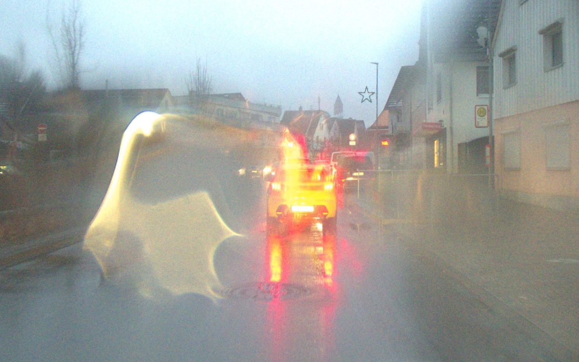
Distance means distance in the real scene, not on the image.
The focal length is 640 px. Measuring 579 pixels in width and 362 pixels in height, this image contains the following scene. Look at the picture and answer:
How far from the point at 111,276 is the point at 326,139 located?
50.2 meters

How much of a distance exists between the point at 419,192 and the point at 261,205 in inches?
404

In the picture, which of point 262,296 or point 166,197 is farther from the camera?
point 166,197

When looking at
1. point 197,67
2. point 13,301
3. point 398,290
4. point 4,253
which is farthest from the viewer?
point 197,67

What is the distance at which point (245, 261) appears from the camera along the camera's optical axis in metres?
9.94

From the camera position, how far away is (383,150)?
190ft

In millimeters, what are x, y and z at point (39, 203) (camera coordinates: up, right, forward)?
(-441, -5266, 13799)

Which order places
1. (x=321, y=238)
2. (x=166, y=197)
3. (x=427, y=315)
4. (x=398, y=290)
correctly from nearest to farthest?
(x=427, y=315) < (x=398, y=290) < (x=321, y=238) < (x=166, y=197)

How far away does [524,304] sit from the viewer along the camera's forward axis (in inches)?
266

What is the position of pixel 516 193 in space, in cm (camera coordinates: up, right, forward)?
(-41, 761, 2116)

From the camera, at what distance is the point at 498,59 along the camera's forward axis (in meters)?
22.8

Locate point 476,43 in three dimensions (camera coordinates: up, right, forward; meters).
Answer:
(4.86, 6.91, 23.24)

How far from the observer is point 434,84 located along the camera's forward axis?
32.6 metres

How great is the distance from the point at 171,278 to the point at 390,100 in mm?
62827

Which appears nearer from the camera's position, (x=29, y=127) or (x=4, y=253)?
(x=4, y=253)

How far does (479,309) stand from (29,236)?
8.59 m

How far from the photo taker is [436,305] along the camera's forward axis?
22.8 ft

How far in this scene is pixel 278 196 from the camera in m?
14.8

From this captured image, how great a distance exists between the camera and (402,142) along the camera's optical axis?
57851 mm

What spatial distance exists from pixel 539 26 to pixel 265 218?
1031 centimetres

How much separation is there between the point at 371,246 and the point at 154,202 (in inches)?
541

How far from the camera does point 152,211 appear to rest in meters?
20.0

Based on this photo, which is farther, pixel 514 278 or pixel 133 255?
pixel 133 255
